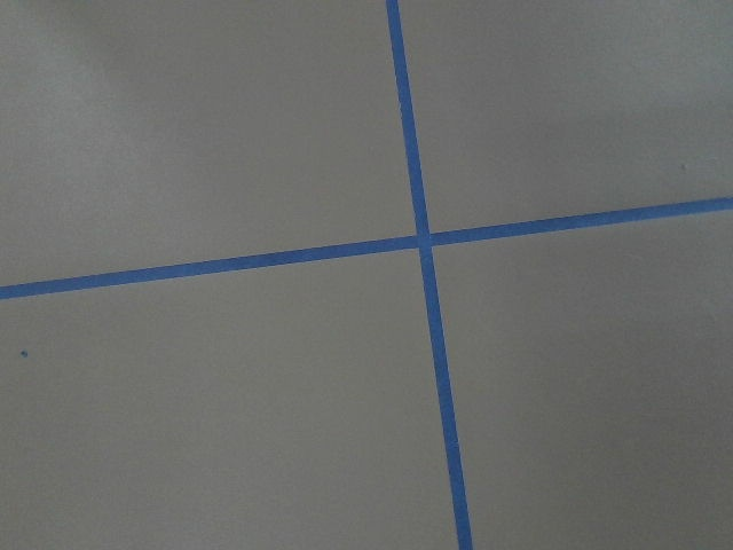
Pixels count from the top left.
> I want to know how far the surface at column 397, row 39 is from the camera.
17.1 inches
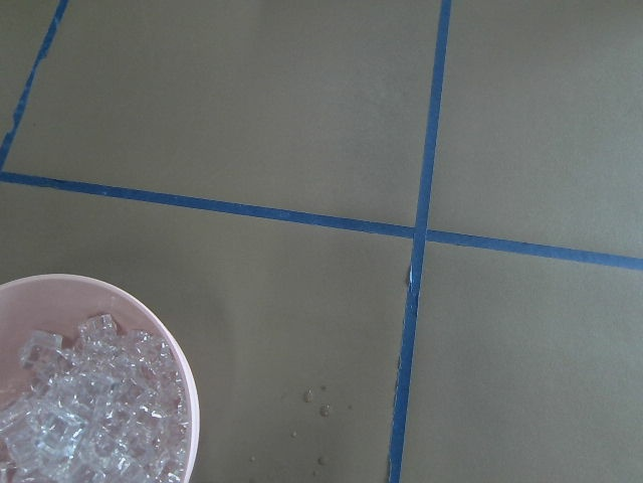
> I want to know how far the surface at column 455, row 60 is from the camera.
17.8 inches
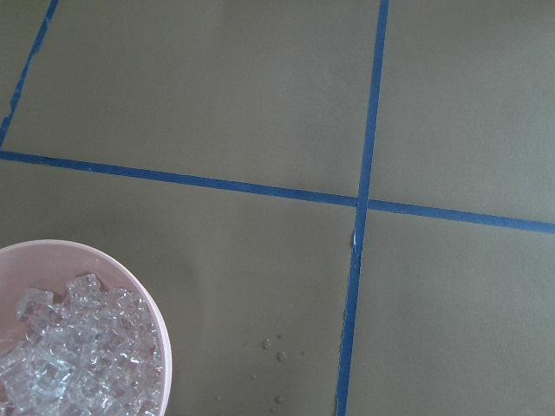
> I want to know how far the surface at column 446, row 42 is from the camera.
17.8 inches
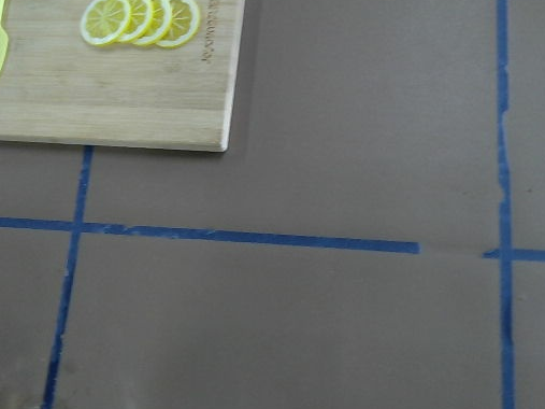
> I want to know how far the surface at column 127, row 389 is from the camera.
17.4 inches
